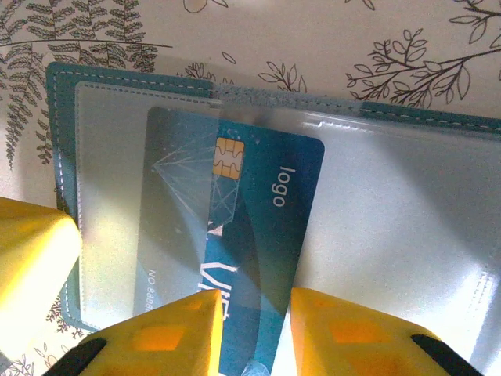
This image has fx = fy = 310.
To group a napkin with the card holder at pixel <66, 102>, which side of the photo, left or right, should it be placed on? Answer: Left.
If the two vertical halves of the frame changed places, would the part of the card holder at pixel <66, 102> be found to the right of the centre line? Answer: Yes.
